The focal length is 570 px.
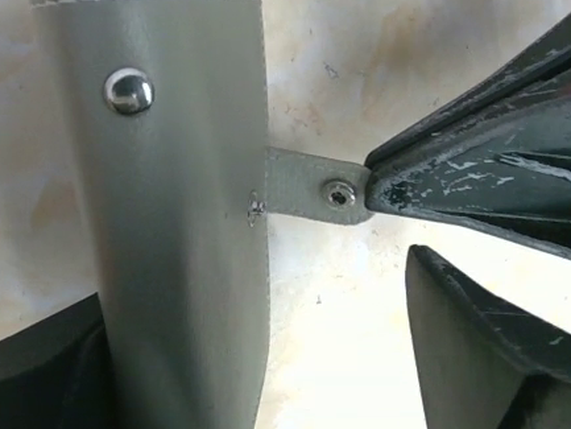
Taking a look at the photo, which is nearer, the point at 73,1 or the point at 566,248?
the point at 73,1

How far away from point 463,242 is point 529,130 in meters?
0.095

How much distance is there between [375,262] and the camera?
20.5 cm

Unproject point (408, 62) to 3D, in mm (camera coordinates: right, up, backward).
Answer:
(42, 52, -190)

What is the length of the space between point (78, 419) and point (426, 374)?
3.02 inches

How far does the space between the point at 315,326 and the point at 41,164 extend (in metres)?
0.104

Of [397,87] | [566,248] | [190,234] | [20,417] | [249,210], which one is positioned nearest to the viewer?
[20,417]

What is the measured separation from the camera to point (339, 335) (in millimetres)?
204

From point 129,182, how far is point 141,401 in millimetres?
37

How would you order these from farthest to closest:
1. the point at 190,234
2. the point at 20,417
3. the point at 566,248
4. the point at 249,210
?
the point at 566,248, the point at 249,210, the point at 190,234, the point at 20,417

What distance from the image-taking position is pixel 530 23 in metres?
0.217

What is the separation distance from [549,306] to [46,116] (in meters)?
0.236

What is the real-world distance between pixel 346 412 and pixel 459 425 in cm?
11.5

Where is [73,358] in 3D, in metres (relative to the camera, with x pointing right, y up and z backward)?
(-0.030, -0.020, -0.083)

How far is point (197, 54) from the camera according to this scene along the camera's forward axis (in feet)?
0.280

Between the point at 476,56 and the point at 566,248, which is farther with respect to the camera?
the point at 476,56

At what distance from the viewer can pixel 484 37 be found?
20.6 cm

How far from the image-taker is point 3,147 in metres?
0.134

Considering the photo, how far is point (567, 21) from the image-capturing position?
5.64 inches

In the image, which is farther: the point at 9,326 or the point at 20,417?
the point at 9,326

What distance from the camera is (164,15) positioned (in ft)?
0.251

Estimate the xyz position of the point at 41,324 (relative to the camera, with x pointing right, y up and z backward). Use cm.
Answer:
(-4.1, -1.8, -9.6)

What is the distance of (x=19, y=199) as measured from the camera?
139mm
